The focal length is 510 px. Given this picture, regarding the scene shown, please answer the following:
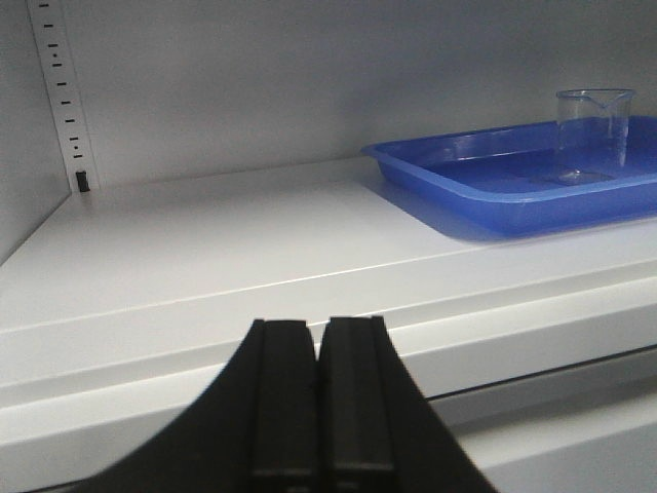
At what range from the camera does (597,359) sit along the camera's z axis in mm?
251

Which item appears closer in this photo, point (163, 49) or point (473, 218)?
point (473, 218)

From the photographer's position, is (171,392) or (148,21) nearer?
(171,392)

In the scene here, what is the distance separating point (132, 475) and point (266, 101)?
56.5 centimetres

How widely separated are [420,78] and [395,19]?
0.08 metres

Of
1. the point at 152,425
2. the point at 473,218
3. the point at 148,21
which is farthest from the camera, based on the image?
the point at 148,21

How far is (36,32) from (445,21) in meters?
0.46

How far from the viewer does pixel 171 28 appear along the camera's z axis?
0.55 meters

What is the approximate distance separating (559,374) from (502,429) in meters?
0.04

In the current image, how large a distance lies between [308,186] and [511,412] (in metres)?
0.31

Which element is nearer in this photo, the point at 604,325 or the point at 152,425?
the point at 152,425

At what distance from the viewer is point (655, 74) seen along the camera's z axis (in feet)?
2.39

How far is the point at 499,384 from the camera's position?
0.24m

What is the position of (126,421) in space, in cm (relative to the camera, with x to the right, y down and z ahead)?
(-7.3, 7.6, 19.6)

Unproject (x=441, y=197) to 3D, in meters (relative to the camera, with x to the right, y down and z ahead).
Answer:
(0.092, -0.019, 0.374)

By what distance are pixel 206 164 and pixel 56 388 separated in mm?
417

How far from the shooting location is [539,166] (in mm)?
501

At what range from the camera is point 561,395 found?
25.1 cm

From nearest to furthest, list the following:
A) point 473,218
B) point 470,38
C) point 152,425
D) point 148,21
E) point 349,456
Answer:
point 349,456 → point 152,425 → point 473,218 → point 148,21 → point 470,38

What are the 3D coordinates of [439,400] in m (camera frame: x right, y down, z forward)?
(0.056, 0.080, 0.233)

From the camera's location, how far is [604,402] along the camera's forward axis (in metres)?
0.26

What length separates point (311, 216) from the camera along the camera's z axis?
1.344ft

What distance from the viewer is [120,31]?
0.54 m
